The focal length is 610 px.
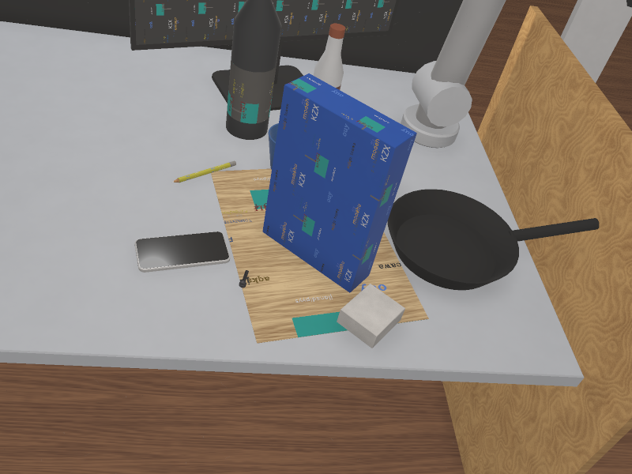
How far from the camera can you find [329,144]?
87.1 cm

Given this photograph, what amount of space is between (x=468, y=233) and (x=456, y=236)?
0.095 feet

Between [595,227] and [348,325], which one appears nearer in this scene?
[348,325]

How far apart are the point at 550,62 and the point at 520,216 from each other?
1.176 feet

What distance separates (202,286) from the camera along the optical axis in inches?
37.70

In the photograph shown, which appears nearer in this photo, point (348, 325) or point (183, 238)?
point (348, 325)

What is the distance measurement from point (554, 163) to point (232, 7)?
2.499ft

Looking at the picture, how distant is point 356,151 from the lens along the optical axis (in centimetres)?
84.4

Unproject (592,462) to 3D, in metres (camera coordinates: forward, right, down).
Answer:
(1.150, 0.521, 0.425)

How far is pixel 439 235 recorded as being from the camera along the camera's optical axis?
113.7 cm

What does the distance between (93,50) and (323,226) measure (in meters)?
0.806

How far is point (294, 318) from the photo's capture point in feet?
3.088

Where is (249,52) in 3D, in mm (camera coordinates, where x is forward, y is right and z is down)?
(1126, -123, -340)

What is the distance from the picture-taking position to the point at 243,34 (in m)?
1.107

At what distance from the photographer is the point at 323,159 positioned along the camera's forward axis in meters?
0.892

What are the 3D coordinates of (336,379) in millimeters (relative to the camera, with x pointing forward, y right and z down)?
(1817, 62, 424)

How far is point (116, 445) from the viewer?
1.562m

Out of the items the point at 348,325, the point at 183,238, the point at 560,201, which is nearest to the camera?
the point at 348,325

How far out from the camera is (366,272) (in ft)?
3.329

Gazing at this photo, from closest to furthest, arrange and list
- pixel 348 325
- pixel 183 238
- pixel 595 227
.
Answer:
pixel 348 325
pixel 183 238
pixel 595 227

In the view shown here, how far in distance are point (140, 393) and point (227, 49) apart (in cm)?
94.7

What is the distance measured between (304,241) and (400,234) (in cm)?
20.7
